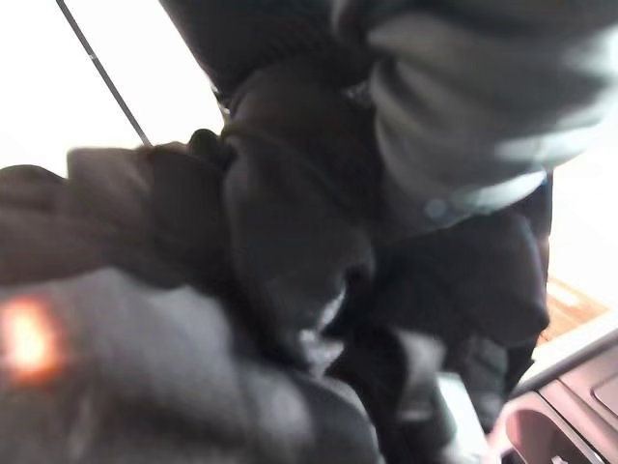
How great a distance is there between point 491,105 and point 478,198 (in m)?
0.020

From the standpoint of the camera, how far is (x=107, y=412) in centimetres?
8.6

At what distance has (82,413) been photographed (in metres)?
0.084

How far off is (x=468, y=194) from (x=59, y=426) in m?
0.118

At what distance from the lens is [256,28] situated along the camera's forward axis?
0.071 meters

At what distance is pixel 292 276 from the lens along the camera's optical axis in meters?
0.063

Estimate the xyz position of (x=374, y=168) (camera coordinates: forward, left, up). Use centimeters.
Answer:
(6.8, -1.3, 1.8)

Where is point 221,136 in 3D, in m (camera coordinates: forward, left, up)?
(0.069, 0.022, 0.026)

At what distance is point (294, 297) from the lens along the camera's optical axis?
0.206ft

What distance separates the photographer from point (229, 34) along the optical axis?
0.073 metres

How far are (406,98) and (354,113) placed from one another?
0.071ft

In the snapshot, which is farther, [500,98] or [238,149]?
[238,149]

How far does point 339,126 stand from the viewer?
0.068 meters

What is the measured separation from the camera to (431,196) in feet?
0.208

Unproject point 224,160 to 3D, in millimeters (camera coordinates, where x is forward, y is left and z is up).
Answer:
(68, 20, 20)

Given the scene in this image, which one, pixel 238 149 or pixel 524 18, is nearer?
pixel 524 18

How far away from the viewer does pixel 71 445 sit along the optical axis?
80 millimetres

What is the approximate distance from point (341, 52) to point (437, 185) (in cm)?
4.0

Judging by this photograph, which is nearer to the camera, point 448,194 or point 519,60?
point 519,60

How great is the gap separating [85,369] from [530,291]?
4.94 inches
